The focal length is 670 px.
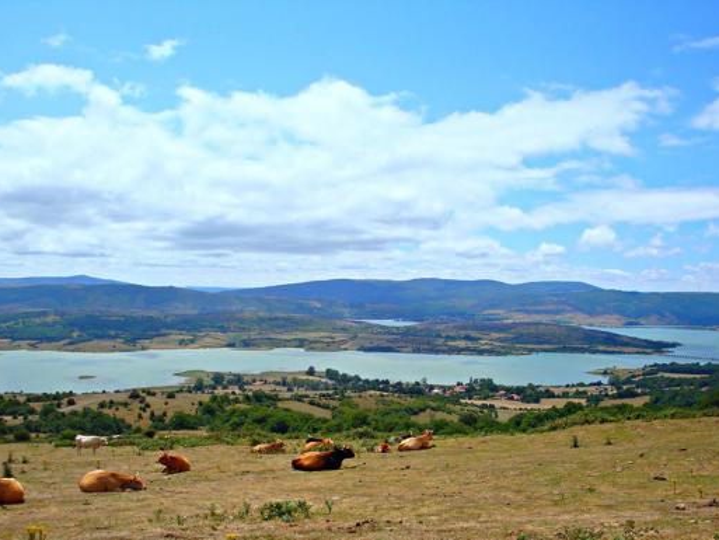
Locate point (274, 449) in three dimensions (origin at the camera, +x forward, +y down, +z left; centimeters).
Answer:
(2556, 680, 323)

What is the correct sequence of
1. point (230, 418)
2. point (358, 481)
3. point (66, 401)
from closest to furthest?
point (358, 481) < point (230, 418) < point (66, 401)

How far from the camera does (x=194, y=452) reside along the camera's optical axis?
25.6 metres

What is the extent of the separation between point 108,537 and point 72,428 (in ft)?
151

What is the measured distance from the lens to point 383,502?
45.2ft

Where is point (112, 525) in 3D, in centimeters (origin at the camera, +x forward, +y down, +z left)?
(1209, 456, 440)

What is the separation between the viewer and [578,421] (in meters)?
29.6

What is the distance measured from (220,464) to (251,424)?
26.7 metres

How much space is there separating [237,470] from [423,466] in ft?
18.5

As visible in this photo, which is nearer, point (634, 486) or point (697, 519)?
point (697, 519)

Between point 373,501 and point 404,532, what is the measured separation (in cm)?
314

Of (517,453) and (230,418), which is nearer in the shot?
(517,453)

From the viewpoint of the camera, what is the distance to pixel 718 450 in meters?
18.5

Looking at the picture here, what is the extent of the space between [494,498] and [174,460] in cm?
1029

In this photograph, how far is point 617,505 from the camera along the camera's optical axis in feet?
41.6

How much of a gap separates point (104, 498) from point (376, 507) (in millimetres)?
6423

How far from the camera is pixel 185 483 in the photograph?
700 inches

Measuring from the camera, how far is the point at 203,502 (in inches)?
568

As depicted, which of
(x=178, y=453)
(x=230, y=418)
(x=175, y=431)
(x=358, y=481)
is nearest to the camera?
(x=358, y=481)

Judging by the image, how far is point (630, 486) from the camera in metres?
14.8

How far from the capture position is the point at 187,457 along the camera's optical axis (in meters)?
23.7

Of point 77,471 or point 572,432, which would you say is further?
point 572,432

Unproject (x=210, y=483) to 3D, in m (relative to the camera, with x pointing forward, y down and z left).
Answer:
(17.80, 5.61, 3.91)
